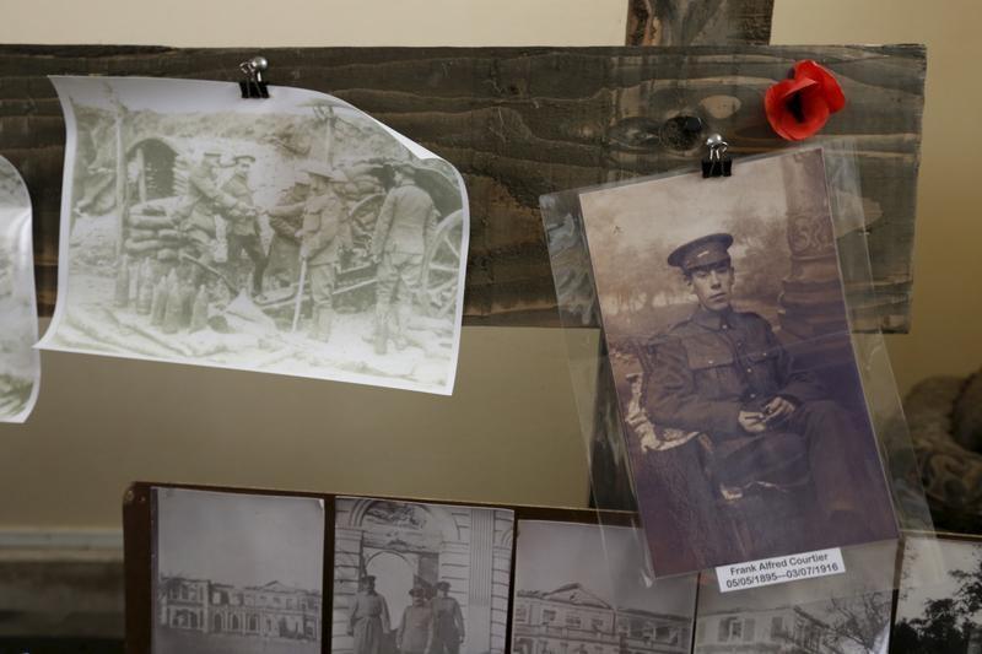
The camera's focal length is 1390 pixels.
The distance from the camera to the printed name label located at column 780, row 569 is 97.8 cm.
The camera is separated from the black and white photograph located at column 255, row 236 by 99.3 cm.
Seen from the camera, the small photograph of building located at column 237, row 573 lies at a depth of 105.9 cm.
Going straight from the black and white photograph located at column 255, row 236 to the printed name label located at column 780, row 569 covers 44.1 cm.
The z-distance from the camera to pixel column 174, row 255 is 100.0 cm.
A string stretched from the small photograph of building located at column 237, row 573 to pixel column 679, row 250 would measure 41.5 cm.
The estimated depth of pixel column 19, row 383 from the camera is 103.4 cm.
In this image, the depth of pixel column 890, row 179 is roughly 97.2 cm.
